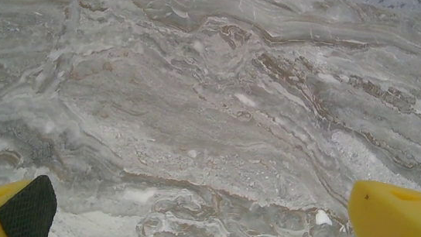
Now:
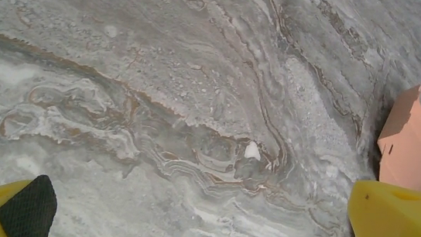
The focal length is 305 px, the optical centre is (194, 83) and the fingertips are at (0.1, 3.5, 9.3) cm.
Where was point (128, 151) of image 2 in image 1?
[221, 234]
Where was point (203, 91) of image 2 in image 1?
[266, 178]
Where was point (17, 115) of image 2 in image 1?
[149, 221]
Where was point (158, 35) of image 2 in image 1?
[223, 147]
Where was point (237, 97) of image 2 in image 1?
[296, 176]
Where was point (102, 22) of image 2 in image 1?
[186, 149]
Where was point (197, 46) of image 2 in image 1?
[253, 146]
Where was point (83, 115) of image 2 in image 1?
[188, 213]
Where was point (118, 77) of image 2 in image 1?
[204, 183]
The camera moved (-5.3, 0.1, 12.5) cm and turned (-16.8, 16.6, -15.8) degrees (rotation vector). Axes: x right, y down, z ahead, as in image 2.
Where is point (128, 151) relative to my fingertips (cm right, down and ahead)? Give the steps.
Match in image 1: (221, 234)
Lens distortion: small, but the parallax is too slight for a reliable depth
Estimated depth: about 24.0 cm
Right of the camera = (x - centre x) * depth / focal length = (128 - 194) * 24.0 / 305 = -5.2 cm
Down from the camera = (y - centre y) * depth / focal length = (151 - 83) * 24.0 / 305 = 5.4 cm
From the fingertips = (right, down, depth) - fingertips = (-5.2, 5.4, 24.0) - (0.1, 3.5, 9.3) = (-5.3, 1.9, 14.7) cm
Would the fingertips close on that exact spot? no
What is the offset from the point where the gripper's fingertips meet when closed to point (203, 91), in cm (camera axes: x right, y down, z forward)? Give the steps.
Match in image 1: (266, 178)
Lens distortion: small
With the camera's turn undone = (266, 178) rotated by (16.8, -16.6, 15.8) degrees = (161, 88)
Disparity in x = 161 - 203 = -42 px
Pixels from centre = 161 - 194 = -33 px
Depth = (focal length * move right - pixels from centre * move ahead) / disparity = (305 * (-5.3) - (-33) * 12.5) / (-42) = (-1616.5 - (-412.5)) / (-42) = -1204 / (-42) = 28.7 cm
Right of the camera = (x - centre x) * depth / focal length = (203 - 194) * 28.7 / 305 = 0.8 cm
Down from the camera = (y - centre y) * depth / focal length = (91 - 83) * 28.7 / 305 = 0.8 cm
From the fingertips = (right, down, depth) - fingertips = (0.8, 0.8, 28.7) - (0.1, 3.5, 9.3) = (0.7, -2.7, 19.4) cm
Would the fingertips close on that exact spot? no
